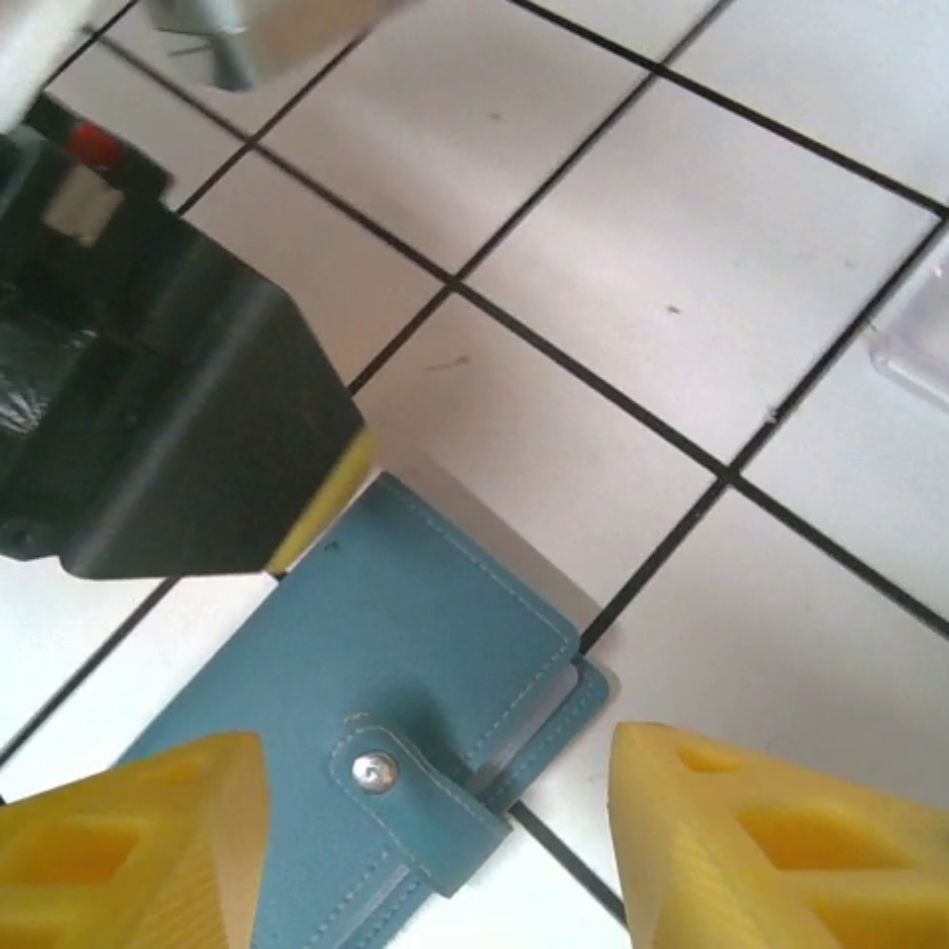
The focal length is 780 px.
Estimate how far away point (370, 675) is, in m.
0.19
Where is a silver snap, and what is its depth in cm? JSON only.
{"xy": [372, 770], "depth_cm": 17.7}
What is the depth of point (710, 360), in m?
0.22
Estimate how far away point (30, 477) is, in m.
0.12
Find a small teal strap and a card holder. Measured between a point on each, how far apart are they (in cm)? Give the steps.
Small teal strap: at (439, 825), depth ≈ 17.1 cm
Card holder: at (408, 683), depth ≈ 18.4 cm
Difference across the image ≈ 2.9 cm
Depth difference = 18.4 - 17.1 = 1.3 cm
Straight-line distance = √(difference across the image² + depth difference²) = √(2.9² + 1.3²) = 3.2 cm
